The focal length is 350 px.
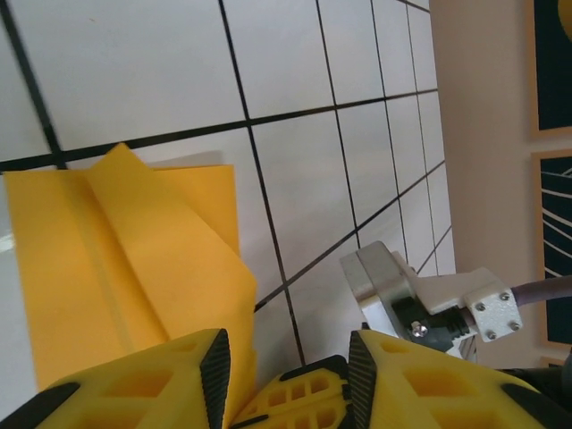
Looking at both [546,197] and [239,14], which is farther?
[546,197]

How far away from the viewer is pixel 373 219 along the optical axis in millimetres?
321

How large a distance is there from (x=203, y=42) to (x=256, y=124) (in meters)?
0.050

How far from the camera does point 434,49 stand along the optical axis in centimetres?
54.2

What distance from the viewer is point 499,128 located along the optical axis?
1.747ft

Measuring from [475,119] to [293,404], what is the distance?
531mm

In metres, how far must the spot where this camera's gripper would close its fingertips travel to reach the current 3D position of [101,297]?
0.082

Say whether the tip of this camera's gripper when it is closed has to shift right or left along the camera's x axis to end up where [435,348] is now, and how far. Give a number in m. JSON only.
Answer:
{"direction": "right", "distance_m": 0.058}

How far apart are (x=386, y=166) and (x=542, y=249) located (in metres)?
0.384

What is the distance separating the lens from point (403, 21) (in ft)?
1.280

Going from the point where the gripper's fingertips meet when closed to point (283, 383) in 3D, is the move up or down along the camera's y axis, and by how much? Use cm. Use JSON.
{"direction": "down", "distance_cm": 5.7}

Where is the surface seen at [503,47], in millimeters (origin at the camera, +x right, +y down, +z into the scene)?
(314, -241, 500)

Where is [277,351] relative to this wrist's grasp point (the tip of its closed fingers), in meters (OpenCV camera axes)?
(-0.006, 0.048, 0.121)

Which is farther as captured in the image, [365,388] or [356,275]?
[356,275]

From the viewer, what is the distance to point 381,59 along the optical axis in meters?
0.339

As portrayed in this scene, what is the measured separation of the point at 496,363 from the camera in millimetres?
654

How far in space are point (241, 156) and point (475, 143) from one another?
0.495 meters

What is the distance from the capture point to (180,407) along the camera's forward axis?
0.189 feet

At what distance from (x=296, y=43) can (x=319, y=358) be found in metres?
0.217

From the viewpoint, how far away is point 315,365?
19.8 centimetres

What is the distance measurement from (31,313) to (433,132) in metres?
0.476

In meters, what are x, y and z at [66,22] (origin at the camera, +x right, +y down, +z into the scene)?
(-0.078, -0.069, 0.125)

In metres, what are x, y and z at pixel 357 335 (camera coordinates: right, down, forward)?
(0.018, 0.029, 0.085)

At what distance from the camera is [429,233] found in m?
0.451

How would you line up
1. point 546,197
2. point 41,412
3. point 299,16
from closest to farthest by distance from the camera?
point 41,412, point 299,16, point 546,197

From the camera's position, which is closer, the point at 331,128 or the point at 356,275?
the point at 356,275

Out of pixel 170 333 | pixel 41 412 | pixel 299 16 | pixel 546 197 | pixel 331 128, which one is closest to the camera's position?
pixel 41 412
